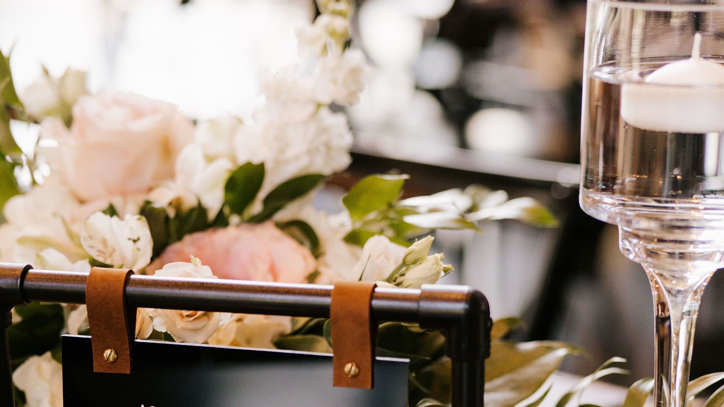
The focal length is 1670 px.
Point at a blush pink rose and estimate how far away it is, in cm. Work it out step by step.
Position in the image: (244, 254)
Opposite edges: (166, 248), (314, 260)
Size in pixels = √((314 − 166)² + (260 − 248)²) = 148 px
Physical size ≈ 8.5 cm
Depth = focal length × physical size / size in pixels = 1670 × 8.5 / 148 = 95.9 cm
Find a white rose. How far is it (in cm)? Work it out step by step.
Position in the image: (119, 145)
Opposite edges: (58, 164), (191, 124)
Size in pixels = √((191 − 58)² + (164 − 124)²) = 139 px
Physical size ≈ 8.2 cm
Depth = focal length × physical size / size in pixels = 1670 × 8.2 / 139 = 98.5 cm
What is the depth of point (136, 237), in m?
0.881
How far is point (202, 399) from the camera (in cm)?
82.8
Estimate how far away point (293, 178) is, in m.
0.990
